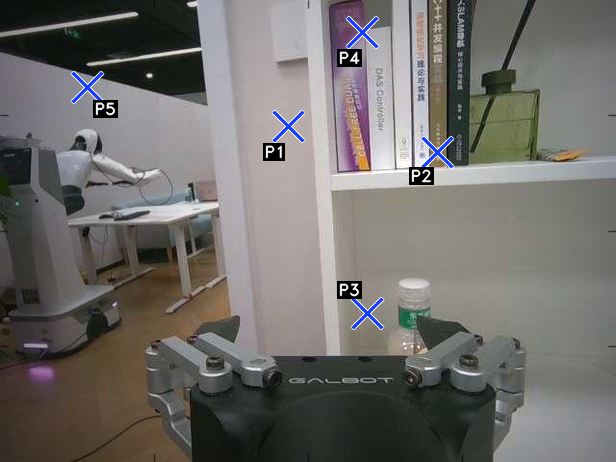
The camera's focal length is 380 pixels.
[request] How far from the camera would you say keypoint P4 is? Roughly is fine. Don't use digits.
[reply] forty-five centimetres
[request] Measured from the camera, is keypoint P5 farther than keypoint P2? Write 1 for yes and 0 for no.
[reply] 1
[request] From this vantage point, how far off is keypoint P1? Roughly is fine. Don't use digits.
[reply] sixty-eight centimetres
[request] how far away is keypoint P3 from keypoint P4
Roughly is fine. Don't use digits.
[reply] forty-eight centimetres
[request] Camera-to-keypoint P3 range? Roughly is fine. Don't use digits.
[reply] seventy-two centimetres
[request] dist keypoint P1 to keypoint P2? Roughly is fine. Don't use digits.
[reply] thirty-one centimetres
